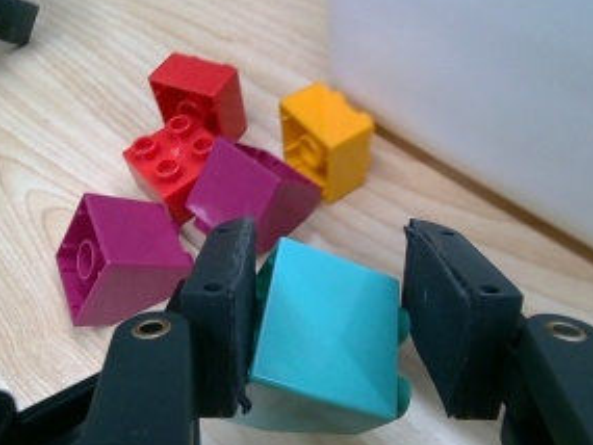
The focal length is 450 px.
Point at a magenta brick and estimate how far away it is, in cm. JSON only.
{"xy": [125, 263], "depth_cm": 13.5}
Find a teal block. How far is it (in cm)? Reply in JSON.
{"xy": [327, 387], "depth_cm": 8.3}
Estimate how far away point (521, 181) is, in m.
0.152
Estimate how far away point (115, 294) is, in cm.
14.2
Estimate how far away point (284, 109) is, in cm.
16.7
